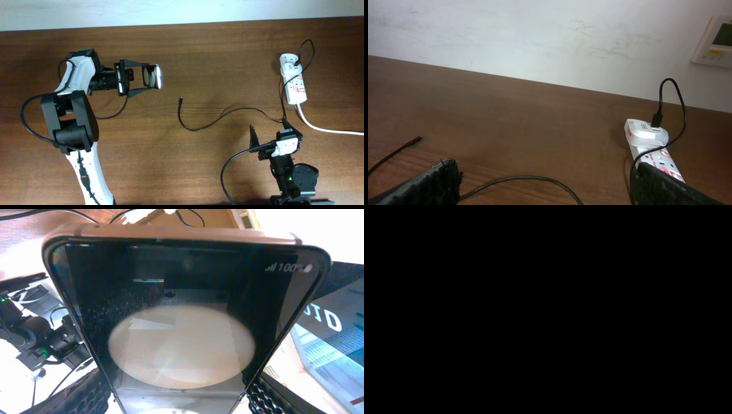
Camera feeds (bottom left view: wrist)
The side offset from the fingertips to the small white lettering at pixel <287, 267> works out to 3 cm to the right.
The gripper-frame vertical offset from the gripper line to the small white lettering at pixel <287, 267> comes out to 6 cm up.
